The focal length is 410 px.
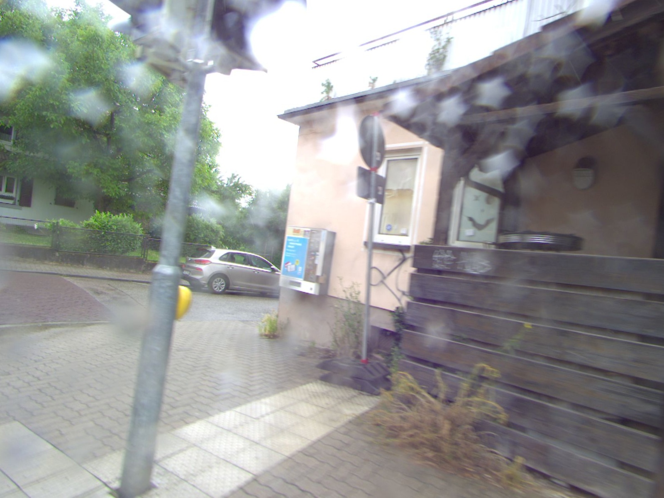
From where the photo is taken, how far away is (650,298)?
7.89ft

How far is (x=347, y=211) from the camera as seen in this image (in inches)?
261

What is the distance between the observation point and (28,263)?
43.0 feet

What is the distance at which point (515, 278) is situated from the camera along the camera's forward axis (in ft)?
9.57

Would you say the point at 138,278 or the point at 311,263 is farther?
the point at 138,278

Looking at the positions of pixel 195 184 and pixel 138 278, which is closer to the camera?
pixel 138 278

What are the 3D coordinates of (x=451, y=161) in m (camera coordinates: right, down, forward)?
(1.02, -0.72, 3.43)

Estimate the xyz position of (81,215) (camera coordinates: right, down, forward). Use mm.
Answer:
(-14424, -1857, 24721)

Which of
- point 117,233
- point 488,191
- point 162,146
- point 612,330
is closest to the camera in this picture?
point 612,330

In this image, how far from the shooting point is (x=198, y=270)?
521 inches

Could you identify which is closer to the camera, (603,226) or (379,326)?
(603,226)

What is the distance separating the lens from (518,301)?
2.88 m

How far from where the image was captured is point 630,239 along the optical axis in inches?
151

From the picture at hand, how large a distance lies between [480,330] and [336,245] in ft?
12.9

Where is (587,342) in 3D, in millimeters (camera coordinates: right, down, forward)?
(1661, 586, 2549)

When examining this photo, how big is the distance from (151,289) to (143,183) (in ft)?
46.1

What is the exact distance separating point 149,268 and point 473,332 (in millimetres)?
14716

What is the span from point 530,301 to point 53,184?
80.4 feet

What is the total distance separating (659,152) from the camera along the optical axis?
242cm

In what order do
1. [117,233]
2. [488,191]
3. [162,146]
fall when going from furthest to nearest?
1. [162,146]
2. [117,233]
3. [488,191]

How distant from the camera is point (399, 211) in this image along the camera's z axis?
19.8 feet

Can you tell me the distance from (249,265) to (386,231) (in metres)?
8.74

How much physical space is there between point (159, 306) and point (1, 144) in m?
18.7
